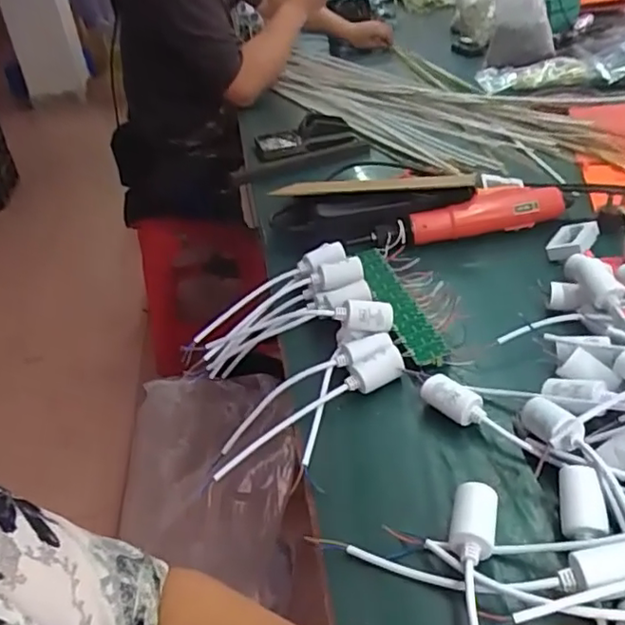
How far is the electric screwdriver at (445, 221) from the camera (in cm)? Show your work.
Edge pixels: (346, 242), (565, 207)
Actual size across the view ≈ 27.6 cm
Apparent size = √((565 − 346)² + (242 − 207)²) = 222 px
Focal length ≈ 610 px
Distance from the camera = focal length × actual size / apparent size = 610 × 27.6 / 222 = 75.8 cm
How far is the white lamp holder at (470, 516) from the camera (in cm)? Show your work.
Edge pixels: (472, 481), (460, 556)
Actual size across the view ≈ 5.0 cm
Apparent size = √((472 − 460)² + (556 − 481)²) = 76 px
Distance from the camera = focal length × actual size / apparent size = 610 × 5.0 / 76 = 40.1 cm
